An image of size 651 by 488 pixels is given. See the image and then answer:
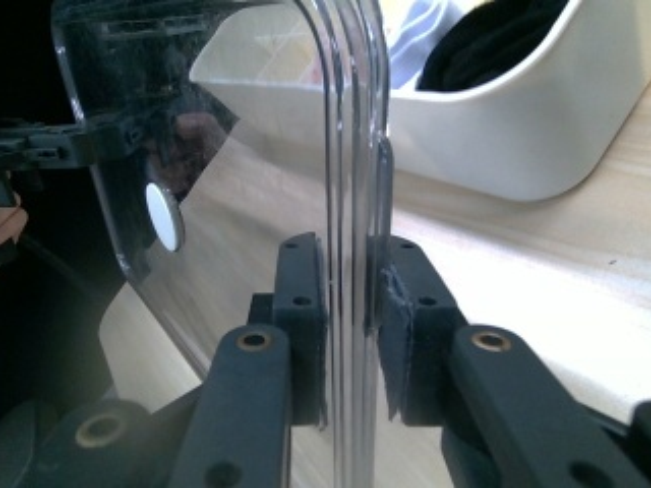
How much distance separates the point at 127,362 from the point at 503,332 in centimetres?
33.2

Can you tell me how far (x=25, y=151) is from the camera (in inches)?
11.36

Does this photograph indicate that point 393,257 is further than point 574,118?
No

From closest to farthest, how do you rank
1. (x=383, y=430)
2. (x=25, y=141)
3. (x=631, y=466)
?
(x=631, y=466) < (x=383, y=430) < (x=25, y=141)

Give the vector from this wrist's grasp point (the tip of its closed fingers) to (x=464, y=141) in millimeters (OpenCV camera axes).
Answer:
(48, -45, 55)

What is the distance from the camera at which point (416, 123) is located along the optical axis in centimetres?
17.4

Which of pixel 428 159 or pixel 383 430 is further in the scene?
pixel 428 159

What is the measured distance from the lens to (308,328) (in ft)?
0.251

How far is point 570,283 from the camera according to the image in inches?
6.66

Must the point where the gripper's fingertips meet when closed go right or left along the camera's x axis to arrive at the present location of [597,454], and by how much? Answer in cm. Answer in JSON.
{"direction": "right", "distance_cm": 2.5}

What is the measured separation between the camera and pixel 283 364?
6.4cm

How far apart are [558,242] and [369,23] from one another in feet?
0.457

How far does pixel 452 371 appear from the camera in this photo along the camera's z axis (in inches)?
2.82

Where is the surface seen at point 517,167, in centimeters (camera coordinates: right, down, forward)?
(7.3, -2.9, 17.1)

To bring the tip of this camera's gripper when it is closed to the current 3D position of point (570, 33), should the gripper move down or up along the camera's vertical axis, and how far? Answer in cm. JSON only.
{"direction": "up", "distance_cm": 6.9}

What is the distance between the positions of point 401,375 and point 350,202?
0.033m

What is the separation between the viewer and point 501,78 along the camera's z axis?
133mm

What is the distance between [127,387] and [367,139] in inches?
12.27

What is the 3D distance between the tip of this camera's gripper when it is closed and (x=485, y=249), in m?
0.107

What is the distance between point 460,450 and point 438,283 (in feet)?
0.093

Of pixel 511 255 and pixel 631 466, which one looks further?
pixel 511 255

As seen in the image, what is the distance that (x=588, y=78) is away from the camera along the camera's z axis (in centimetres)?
15.0

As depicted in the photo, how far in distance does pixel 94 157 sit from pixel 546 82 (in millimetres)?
280

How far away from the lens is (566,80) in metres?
0.142

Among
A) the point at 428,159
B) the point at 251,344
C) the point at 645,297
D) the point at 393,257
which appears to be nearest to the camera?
the point at 251,344

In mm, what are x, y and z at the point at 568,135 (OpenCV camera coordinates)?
(87, -39, 160)

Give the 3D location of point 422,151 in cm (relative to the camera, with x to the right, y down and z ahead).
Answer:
(4.4, -4.2, 20.2)
